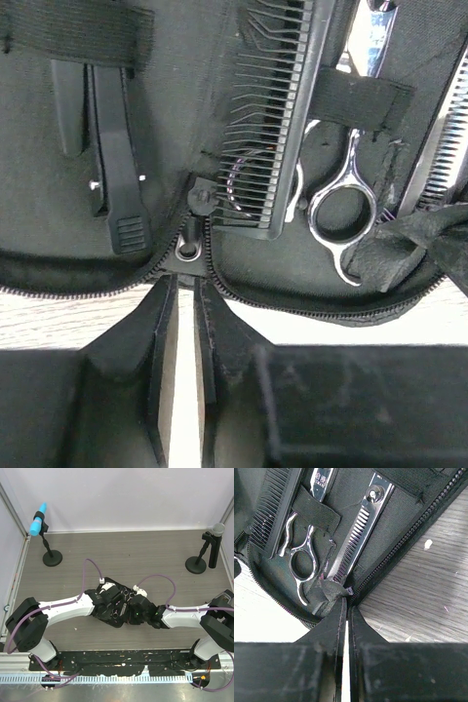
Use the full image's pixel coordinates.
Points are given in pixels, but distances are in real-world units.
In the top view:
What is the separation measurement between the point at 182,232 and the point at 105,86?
2.20 inches

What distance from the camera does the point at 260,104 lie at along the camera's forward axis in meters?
0.133

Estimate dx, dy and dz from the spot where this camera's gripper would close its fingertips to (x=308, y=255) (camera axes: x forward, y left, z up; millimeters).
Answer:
(16, -47, 10)

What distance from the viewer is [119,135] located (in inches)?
4.89

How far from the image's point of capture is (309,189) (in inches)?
5.98

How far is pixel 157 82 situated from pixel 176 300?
6.9 centimetres

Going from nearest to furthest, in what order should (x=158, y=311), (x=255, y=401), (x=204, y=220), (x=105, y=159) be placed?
(x=255, y=401), (x=158, y=311), (x=105, y=159), (x=204, y=220)

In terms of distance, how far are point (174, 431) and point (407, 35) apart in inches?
8.07

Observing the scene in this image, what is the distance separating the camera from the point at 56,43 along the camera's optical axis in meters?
0.110

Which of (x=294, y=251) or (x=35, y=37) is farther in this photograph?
(x=294, y=251)

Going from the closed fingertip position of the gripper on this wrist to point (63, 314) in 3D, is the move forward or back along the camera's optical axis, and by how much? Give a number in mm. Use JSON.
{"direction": "forward", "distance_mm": 37}

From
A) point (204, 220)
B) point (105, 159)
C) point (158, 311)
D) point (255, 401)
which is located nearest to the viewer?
point (255, 401)

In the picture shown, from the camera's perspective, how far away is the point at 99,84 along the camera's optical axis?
0.388ft

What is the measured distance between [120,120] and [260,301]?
8.9 centimetres

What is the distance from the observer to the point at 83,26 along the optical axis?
11.1cm

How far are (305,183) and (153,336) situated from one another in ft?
0.278

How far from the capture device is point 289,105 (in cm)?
13.2

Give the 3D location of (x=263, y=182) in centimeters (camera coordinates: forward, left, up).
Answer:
(14.3, -1.0, 1.7)

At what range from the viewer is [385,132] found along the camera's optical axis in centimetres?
14.3

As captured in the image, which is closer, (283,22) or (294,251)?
(283,22)

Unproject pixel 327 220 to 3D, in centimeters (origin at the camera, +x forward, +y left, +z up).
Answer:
(15.7, -3.3, 0.5)

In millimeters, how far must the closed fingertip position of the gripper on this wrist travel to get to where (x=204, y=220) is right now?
25

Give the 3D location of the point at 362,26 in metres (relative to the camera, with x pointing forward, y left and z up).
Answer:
(0.127, -0.038, 0.061)

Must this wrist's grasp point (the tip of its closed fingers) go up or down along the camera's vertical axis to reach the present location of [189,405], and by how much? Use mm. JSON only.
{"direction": "down", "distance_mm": 68}

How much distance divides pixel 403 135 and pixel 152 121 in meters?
0.083

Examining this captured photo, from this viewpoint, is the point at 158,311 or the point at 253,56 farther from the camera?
the point at 253,56

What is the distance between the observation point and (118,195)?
0.131 meters
